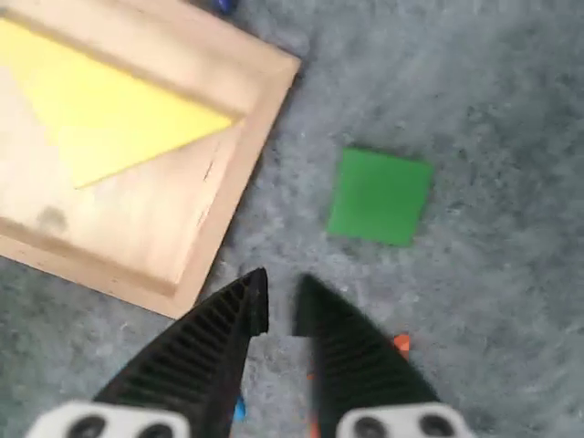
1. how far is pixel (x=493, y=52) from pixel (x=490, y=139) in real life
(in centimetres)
My estimate is 3.3 cm.
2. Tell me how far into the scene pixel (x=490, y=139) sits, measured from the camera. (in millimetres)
170 mm.
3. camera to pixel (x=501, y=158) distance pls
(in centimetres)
Its depth is about 17.3 cm.
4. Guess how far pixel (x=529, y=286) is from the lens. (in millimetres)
The camera is 192 mm from pixel (x=529, y=286).
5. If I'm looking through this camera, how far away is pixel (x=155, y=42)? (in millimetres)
It's roughly 156 mm from the lens.
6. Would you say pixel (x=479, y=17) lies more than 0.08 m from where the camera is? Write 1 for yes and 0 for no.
1
